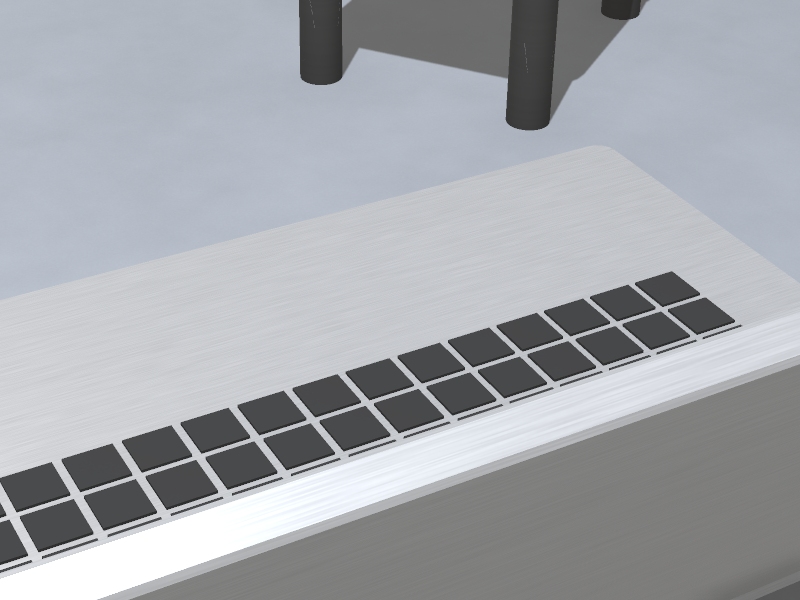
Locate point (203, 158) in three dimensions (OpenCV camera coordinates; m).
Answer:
(-0.080, -0.058, 0.671)

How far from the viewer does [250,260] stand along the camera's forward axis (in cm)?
58.3

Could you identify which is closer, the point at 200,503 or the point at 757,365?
the point at 757,365

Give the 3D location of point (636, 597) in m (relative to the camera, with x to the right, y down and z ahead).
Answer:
(0.053, 0.067, 0.369)

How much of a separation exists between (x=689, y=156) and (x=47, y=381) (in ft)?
0.963

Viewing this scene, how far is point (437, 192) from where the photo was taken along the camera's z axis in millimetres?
627

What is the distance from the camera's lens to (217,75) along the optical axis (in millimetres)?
736

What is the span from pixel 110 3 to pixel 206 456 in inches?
14.80

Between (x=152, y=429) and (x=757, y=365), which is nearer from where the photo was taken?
(x=757, y=365)

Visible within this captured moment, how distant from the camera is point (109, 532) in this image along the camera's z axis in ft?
1.514

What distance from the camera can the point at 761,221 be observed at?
636 millimetres

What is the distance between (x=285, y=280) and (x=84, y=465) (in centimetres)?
11.7

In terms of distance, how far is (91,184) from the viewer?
65.2 cm

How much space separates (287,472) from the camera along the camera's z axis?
485 millimetres

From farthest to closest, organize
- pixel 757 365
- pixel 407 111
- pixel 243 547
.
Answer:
pixel 407 111 → pixel 757 365 → pixel 243 547

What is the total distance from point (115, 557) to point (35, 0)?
0.652 meters

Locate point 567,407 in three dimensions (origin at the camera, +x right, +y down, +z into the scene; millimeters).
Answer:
(22, 14, 218)

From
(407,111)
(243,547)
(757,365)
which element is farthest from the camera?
(407,111)

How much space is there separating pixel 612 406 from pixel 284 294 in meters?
0.352

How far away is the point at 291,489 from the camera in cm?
20.2

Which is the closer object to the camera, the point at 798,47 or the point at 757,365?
the point at 757,365

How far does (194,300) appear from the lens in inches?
22.09

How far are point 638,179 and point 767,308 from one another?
9.6cm
